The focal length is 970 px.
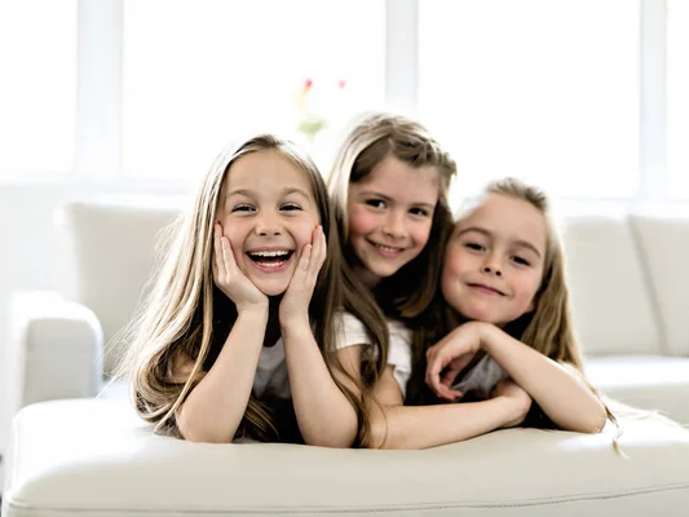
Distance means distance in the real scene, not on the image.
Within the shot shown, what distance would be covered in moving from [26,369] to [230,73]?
1.78m

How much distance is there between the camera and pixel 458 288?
70.8 inches

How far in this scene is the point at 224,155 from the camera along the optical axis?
5.17 ft

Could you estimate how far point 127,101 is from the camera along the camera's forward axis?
3306 mm

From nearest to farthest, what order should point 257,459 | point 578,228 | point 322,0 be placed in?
point 257,459 < point 578,228 < point 322,0

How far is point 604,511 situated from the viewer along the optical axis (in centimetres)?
134

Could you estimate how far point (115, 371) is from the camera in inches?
84.8

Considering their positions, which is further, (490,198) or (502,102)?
(502,102)

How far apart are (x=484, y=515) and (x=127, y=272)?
1297mm

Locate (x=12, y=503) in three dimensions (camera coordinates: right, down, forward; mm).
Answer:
(-408, 301, 1201)

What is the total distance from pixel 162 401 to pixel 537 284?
28.4 inches

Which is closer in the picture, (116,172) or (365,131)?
(365,131)

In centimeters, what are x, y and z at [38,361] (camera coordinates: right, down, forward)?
(-58, 19, 184)

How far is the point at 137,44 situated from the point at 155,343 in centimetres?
201

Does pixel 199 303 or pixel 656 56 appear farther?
pixel 656 56

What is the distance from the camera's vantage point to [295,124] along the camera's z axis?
3300 mm

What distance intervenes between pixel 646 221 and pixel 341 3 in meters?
1.35

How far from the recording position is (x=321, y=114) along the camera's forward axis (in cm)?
333

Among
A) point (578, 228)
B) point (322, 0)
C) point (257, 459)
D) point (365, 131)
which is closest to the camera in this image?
point (257, 459)

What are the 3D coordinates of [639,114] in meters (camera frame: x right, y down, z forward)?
(1.17, -0.57, 3.83)

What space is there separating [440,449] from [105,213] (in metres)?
1.27

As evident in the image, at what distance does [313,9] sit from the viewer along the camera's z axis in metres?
3.49

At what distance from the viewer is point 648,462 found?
1427 millimetres
